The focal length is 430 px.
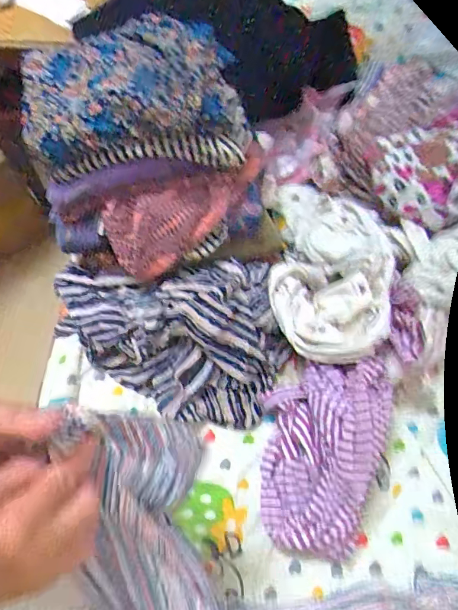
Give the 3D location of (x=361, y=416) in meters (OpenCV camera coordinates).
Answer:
(0.145, 0.122, 0.475)

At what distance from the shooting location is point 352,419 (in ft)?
1.555

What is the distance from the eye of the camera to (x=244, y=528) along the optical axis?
512 mm

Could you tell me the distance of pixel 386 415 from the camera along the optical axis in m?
0.495

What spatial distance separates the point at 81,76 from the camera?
490 millimetres

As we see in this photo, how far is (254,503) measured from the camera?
51.9 centimetres

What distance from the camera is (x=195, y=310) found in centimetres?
53.3

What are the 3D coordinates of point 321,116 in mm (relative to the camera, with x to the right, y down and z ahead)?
(148, -300, 691)

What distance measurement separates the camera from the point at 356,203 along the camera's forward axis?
2.083 feet

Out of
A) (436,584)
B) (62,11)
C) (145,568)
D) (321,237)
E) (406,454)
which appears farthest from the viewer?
(62,11)

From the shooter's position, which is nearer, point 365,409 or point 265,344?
point 365,409

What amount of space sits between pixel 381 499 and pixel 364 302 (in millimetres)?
231

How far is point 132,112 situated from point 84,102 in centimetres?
6.5

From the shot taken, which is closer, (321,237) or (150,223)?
(150,223)

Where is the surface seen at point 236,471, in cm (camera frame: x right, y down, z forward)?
(0.9, 20.4, 53.1)

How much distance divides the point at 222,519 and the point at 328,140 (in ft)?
1.753

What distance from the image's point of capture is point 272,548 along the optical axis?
19.90 inches

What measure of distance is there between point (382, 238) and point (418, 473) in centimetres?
29.9

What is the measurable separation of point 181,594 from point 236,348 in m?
0.262

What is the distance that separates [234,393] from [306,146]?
1.281 feet

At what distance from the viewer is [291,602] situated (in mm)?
478

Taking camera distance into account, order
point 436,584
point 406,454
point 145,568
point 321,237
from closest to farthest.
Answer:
point 145,568 < point 436,584 < point 406,454 < point 321,237

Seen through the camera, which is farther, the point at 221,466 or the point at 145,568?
the point at 221,466
